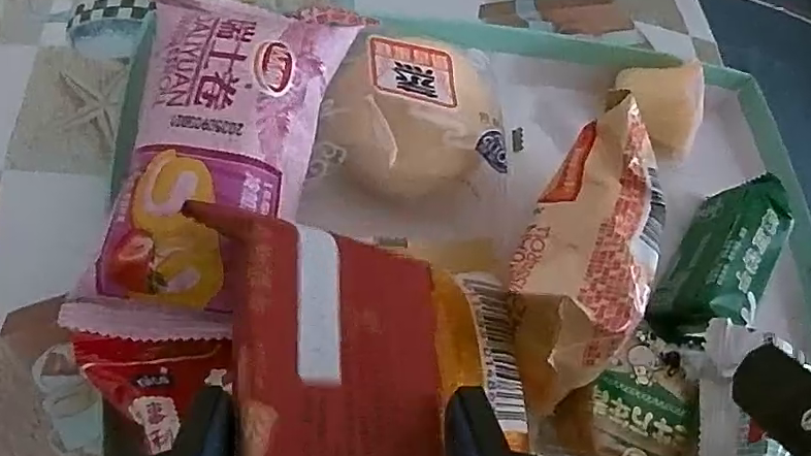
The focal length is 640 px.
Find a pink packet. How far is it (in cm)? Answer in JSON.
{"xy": [236, 79], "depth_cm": 15.9}
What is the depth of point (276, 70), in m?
0.163
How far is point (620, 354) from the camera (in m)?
0.197
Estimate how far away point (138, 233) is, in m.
0.150
